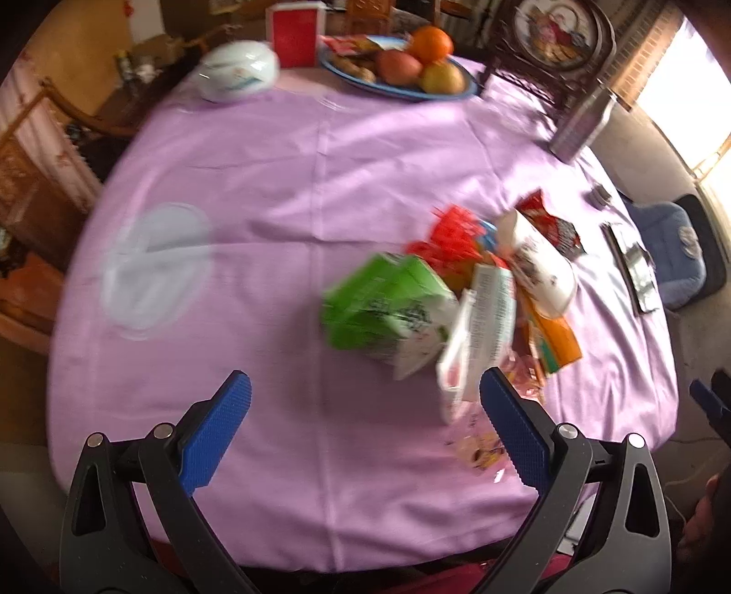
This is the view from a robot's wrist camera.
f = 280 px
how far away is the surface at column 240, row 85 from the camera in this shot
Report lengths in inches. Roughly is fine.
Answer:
It's 12 inches away.
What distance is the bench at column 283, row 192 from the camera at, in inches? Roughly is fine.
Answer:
Approximately 11 inches.
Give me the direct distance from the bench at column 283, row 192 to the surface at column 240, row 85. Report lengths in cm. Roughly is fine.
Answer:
Around 23 centimeters, point to point.
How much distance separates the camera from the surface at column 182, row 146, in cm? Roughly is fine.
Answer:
It's 29 centimeters away.
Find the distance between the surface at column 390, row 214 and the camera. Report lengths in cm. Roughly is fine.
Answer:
28 centimeters from the camera.
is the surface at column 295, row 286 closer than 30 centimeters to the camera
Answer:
Yes.
